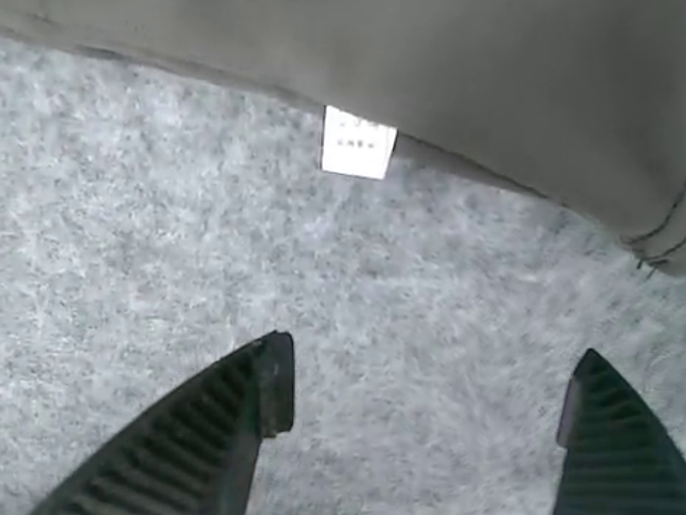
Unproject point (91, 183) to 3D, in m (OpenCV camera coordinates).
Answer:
(-0.064, -0.019, 0.167)

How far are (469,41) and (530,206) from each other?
4.7 cm

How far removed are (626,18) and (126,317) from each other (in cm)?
14.6

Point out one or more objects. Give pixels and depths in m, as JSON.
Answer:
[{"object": "small white label", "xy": [358, 140], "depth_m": 0.148}]

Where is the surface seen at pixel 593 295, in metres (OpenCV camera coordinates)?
(0.067, 0.010, 0.180)

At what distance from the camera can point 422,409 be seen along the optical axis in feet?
0.664

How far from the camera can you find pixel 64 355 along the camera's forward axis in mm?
195

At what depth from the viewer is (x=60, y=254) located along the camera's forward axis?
17.8cm

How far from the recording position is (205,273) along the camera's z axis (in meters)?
0.180

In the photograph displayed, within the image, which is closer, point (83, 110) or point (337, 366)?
point (83, 110)

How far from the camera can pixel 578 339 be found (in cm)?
18.7

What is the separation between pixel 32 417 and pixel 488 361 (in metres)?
0.142

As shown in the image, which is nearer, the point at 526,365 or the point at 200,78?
the point at 200,78

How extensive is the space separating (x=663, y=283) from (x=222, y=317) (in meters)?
0.119

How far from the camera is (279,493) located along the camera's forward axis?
0.223 metres

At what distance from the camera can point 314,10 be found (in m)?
0.143

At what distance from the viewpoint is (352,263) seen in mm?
177

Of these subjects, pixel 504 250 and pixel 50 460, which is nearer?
pixel 504 250
